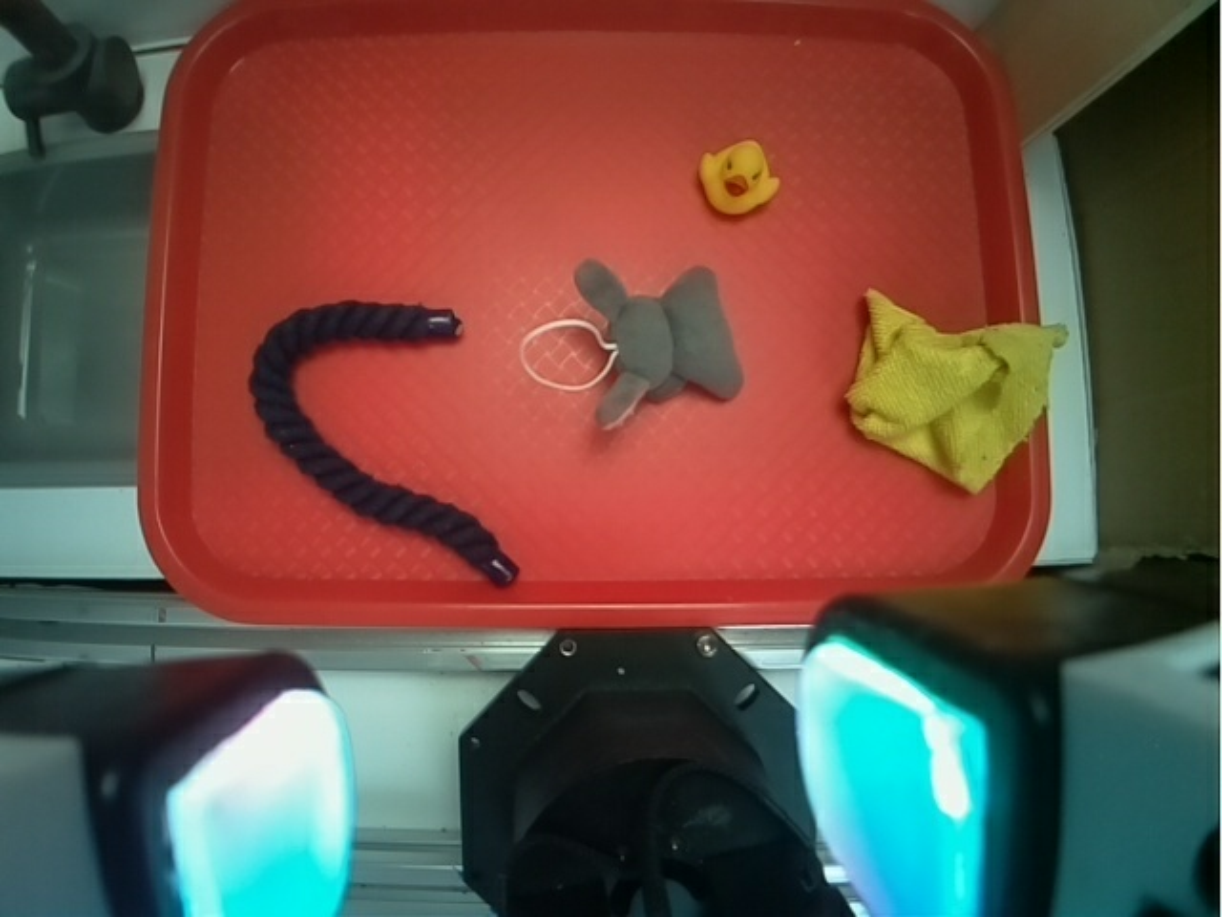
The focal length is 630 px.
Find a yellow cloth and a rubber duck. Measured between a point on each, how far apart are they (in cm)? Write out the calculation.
Yellow cloth: at (951, 398), depth: about 27.5 cm
Rubber duck: at (739, 182), depth: about 28.6 cm
Gap across the image: about 13.7 cm
Depth gap = 28.6 - 27.5 = 1.1 cm
Straight-line distance = sqrt(gap across the image^2 + depth gap^2) = sqrt(13.7^2 + 1.1^2) = 13.7 cm
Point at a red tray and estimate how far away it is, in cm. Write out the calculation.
Position in the image: (571, 77)
Edge pixels: (146, 314), (1033, 314)
Apparent size = 1033 - 146 = 887 px
Actual size: about 40.4 cm
Distance from the camera = focal length * actual size / apparent size = 630 * 40.4 / 887 = 28.7 cm
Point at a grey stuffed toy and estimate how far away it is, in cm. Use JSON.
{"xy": [669, 342], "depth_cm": 27.1}
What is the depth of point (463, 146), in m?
0.291
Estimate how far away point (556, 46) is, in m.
0.294
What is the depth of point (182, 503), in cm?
27.5
